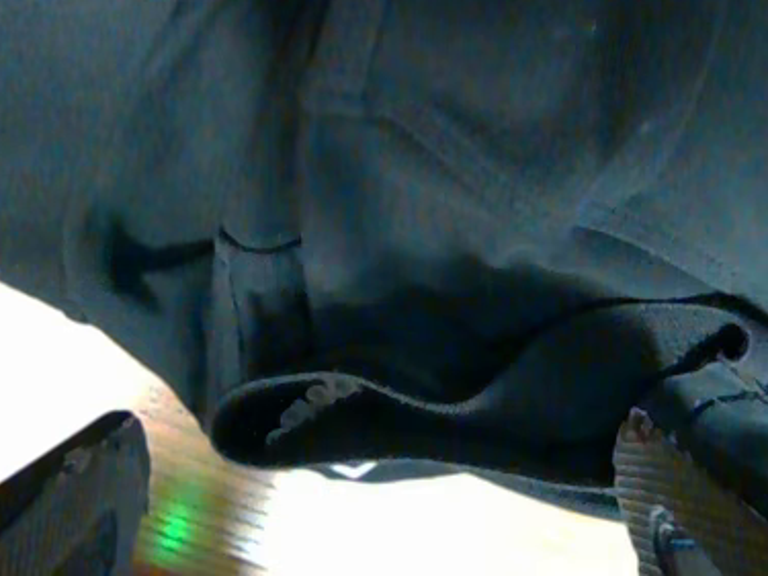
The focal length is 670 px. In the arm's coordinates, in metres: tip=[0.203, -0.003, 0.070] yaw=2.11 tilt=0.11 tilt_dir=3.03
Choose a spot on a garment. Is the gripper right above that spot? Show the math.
Garment: at (535, 97)
Where the gripper would land: (358, 229)
Gap right in the image ≈ 0.042 m
Gap up in the image ≈ 0.035 m
Image right, in the arm's axes = (cos(yaw), sin(yaw)) = (cos(2.11), sin(2.11)) = (-0.513, 0.858)
Image up, in the arm's axes = (-sin(yaw), cos(yaw)) = (-0.858, -0.513)
Move = gap right * image right + gap up * image up = 0.042 * (-0.513, 0.858) + 0.035 * (-0.858, -0.513) = (-0.052, 0.018) m
Goal = tip + move = (0.203, -0.003) + (-0.052, 0.018) = (0.151, 0.015) m
Length of the move = sqrt((-0.052)^2 + 0.018^2) = 0.055 m
Lined up (within 0.02 m)? 0.055 >= 0.02, so no
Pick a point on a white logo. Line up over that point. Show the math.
White logo: at (334, 390)
Where the gripper would land: (358, 229)
Gap right in the image ≈ -0.006 m
Gap up in the image ≈ -0.050 m
Image right, in the arm's axes = (cos(yaw), sin(yaw)) = (cos(2.11), sin(2.11)) = (-0.513, 0.858)
Image up, in the arm's axes = (-sin(yaw), cos(yaw)) = (-0.858, -0.513)
Move = gap right * image right + gap up * image up = -0.006 * (-0.513, 0.858) + (-0.050) * (-0.858, -0.513) = (0.046, 0.021) m
Goal = tip + move = (0.203, -0.003) + (0.046, 0.021) = (0.249, 0.018) m
Length of the move = sqrt(0.046^2 + 0.021^2) = 0.051 m
Lined up before moving (within 0.02 m)? 0.051 >= 0.02, so no
